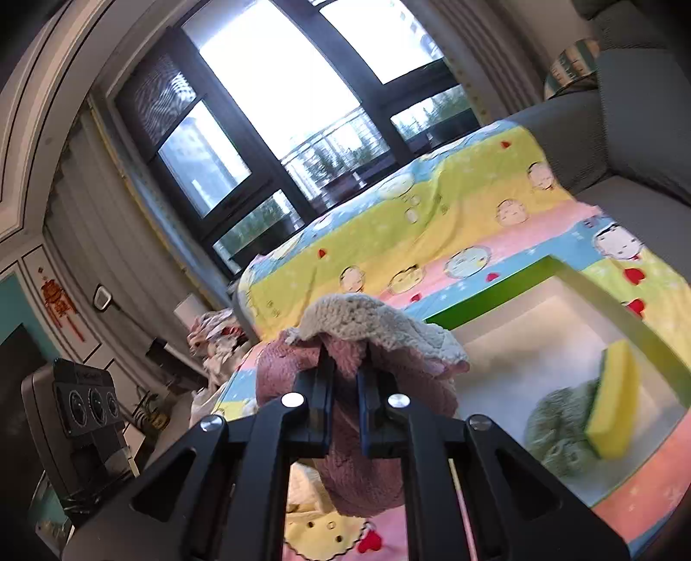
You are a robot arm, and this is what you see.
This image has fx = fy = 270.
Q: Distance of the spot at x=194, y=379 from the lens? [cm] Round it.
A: Estimated at 133 centimeters.
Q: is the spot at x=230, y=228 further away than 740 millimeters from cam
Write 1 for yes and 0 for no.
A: 1
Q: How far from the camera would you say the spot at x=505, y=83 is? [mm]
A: Roughly 701 millimeters.
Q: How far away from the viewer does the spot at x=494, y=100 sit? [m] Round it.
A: 0.77 meters or so.
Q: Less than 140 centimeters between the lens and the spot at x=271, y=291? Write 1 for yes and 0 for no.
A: 1
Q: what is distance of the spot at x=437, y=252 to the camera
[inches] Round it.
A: It's about 23 inches away.
